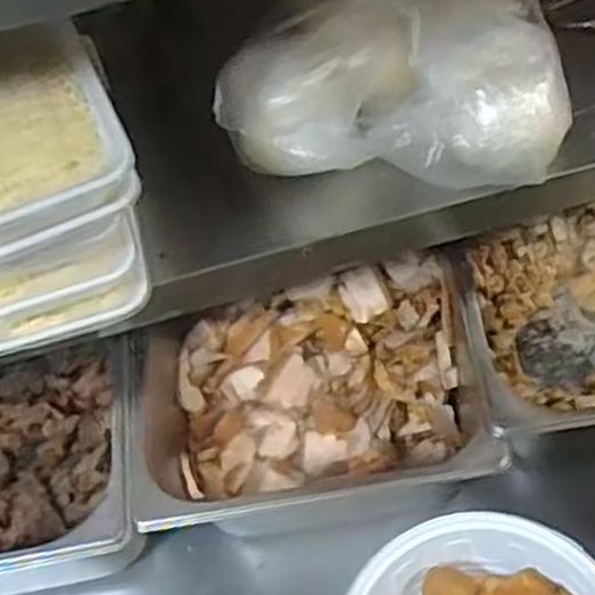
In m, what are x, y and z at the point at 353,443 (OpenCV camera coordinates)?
(0.047, 0.120, 0.710)

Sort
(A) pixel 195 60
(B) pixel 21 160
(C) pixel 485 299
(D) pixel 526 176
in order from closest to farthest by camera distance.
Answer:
(B) pixel 21 160, (D) pixel 526 176, (A) pixel 195 60, (C) pixel 485 299

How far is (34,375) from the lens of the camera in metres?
0.839

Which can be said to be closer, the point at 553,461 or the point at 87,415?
the point at 553,461

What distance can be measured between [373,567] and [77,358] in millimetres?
412

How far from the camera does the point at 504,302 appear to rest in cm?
79.0

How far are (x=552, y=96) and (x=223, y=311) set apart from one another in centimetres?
35.4

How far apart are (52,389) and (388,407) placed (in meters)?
0.320

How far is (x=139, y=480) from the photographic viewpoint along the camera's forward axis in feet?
2.020

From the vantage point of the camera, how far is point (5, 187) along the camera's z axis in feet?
1.518

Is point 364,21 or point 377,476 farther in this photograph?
point 377,476

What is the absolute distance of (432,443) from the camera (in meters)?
0.690

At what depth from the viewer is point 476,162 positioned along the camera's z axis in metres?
0.553

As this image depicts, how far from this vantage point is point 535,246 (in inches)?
31.04

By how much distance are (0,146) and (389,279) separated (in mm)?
352

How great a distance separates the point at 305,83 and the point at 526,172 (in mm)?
156

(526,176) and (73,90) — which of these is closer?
(73,90)

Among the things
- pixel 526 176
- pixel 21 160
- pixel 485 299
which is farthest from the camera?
pixel 485 299

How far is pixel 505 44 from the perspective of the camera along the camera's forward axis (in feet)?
1.787

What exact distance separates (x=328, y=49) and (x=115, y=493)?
33.5 centimetres

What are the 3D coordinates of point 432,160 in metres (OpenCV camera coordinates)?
(0.088, -0.088, 0.555)

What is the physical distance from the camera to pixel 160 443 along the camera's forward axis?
678 mm

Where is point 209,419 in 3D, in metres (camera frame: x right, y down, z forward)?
(-0.071, 0.100, 0.722)
